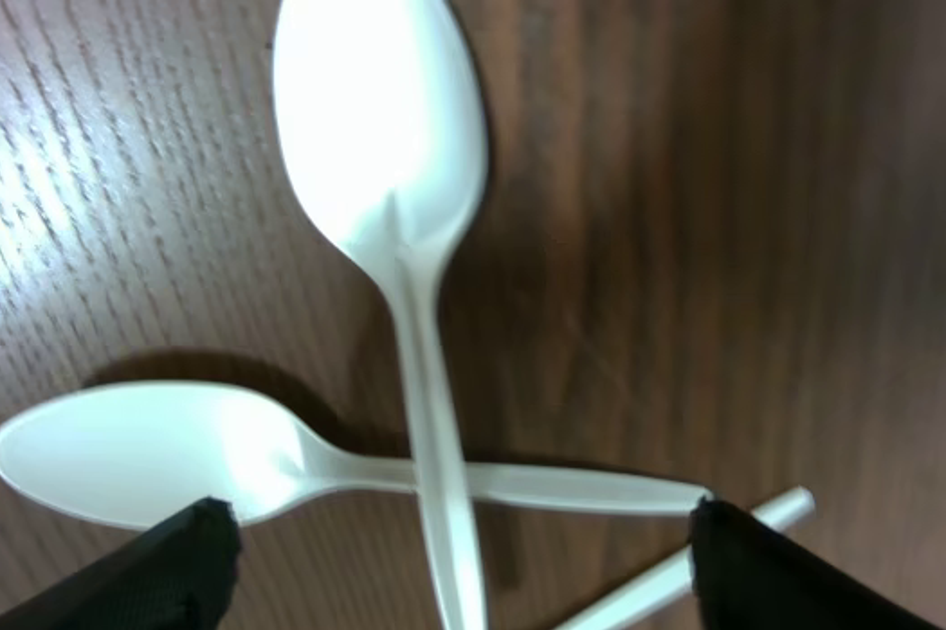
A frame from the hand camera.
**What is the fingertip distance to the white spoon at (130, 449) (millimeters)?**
71 millimetres.

